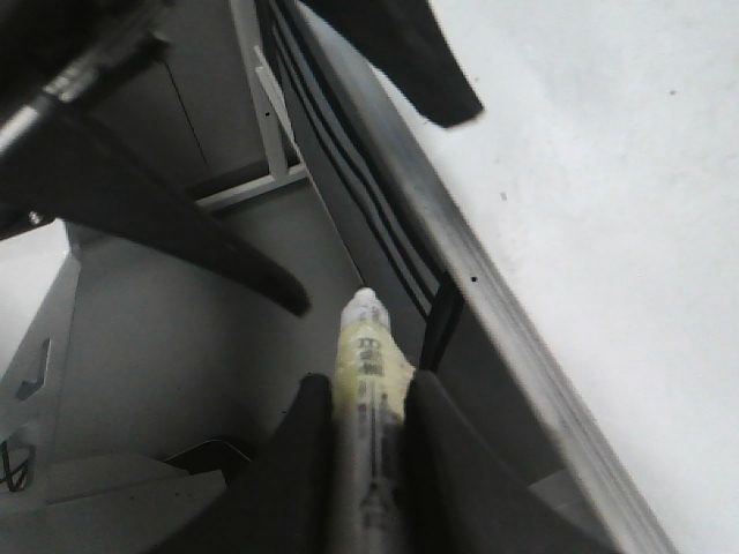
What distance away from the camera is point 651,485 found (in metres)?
0.207

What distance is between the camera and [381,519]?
8.2cm

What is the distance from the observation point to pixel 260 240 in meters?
1.263

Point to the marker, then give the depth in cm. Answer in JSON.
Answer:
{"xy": [366, 358], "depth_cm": 11.3}

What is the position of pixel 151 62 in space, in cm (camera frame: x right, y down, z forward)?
(-5.2, -4.8, 13.4)

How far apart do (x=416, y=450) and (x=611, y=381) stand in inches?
6.04

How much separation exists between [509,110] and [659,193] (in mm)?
75

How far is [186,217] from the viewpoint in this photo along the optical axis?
0.422 ft

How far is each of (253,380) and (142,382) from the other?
0.731ft

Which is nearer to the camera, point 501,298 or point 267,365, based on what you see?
point 501,298

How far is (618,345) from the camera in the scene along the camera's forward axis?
21.7 cm

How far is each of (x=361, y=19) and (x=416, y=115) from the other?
15.5 centimetres

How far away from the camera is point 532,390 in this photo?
231 mm

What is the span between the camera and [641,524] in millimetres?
205

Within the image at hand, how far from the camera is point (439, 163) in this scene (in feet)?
0.905

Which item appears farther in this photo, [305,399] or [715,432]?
[715,432]

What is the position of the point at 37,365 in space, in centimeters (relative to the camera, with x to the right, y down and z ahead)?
(-22.0, 6.6, 37.3)
